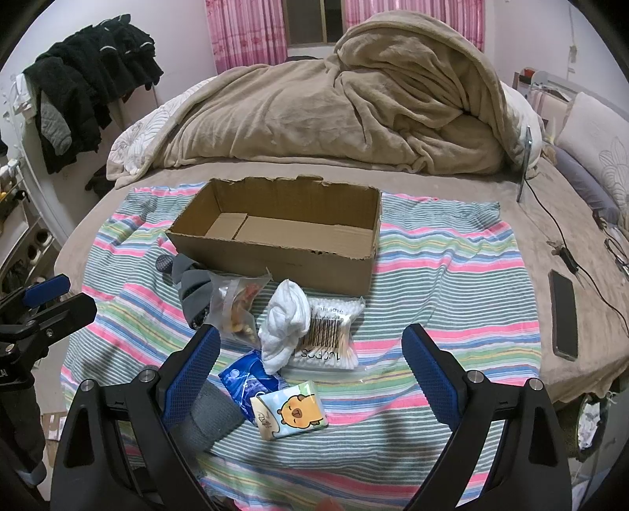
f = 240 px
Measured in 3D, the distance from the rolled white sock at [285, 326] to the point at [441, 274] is 19 centimetres.
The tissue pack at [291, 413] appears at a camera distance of 19 centimetres.
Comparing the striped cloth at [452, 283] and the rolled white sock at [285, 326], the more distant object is the striped cloth.
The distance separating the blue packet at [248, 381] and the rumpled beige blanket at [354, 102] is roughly 55 centimetres.
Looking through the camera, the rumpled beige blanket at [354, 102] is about 46 centimetres away.
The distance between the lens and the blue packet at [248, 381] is 23 centimetres.
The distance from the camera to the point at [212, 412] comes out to 20 centimetres.
